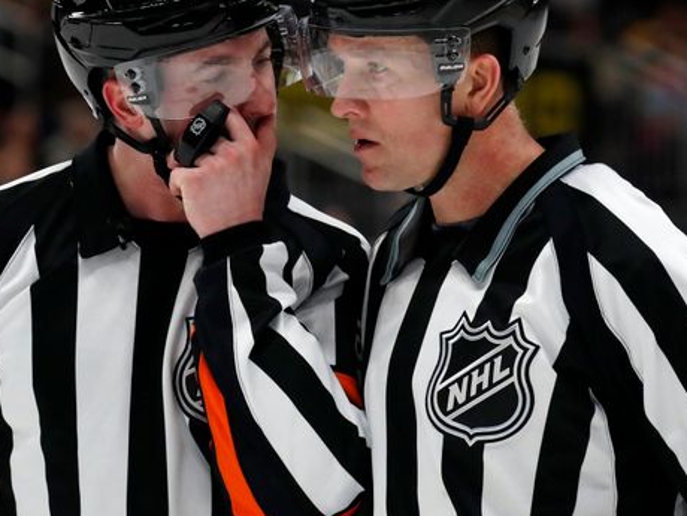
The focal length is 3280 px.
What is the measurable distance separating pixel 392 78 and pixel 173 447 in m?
0.79

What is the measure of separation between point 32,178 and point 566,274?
1.43m

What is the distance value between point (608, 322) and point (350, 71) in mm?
728

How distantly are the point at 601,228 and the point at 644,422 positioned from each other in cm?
32

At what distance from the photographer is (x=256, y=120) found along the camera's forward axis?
18.1ft

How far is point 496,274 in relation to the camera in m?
5.04

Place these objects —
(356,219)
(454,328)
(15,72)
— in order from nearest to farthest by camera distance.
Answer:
(454,328) → (356,219) → (15,72)

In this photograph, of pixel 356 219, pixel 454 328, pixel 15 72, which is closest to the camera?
pixel 454 328

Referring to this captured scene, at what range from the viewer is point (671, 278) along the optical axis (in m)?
4.64

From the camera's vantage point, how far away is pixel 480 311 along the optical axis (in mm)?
5014

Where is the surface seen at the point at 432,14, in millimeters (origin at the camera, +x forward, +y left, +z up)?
(5026, -136, 373)

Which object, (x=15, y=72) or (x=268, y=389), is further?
(x=15, y=72)

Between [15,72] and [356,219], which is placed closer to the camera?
[356,219]

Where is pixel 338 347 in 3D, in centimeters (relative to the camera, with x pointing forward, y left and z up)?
(554, 1, -15)

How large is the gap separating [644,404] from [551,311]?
244mm

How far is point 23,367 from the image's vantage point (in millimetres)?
5628

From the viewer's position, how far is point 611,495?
4851 millimetres

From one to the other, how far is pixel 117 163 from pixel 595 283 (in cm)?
130

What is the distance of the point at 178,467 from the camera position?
218 inches

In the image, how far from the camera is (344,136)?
15.4 m

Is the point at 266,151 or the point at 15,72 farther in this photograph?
the point at 15,72

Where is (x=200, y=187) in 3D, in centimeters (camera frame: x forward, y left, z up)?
(527, 23, 11)

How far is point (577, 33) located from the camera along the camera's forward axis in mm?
20094
